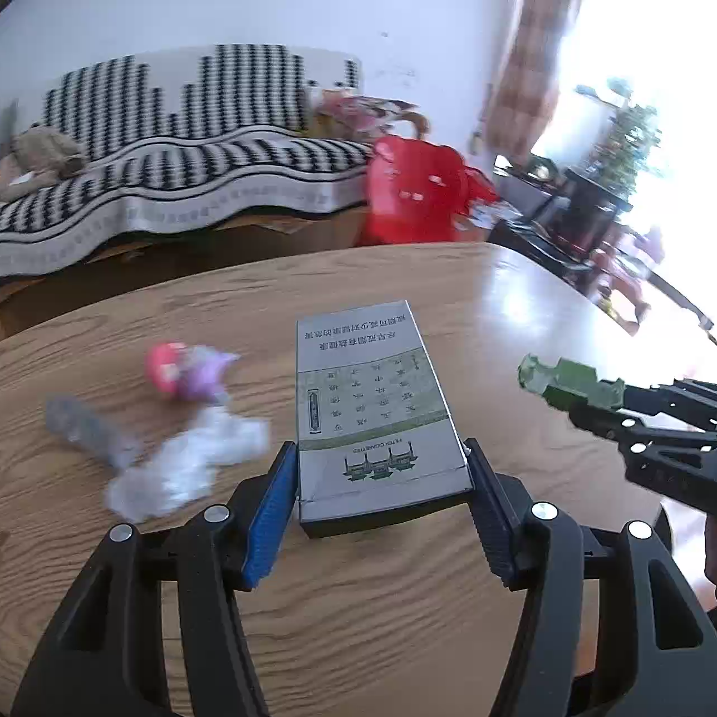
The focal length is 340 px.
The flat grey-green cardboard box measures fifty-six millimetres across.
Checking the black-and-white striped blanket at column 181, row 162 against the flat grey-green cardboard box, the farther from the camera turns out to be the black-and-white striped blanket.
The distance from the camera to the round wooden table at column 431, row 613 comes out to one hundred seventy-seven millimetres.
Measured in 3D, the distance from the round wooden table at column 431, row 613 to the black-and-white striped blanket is one thousand one hundred two millimetres.
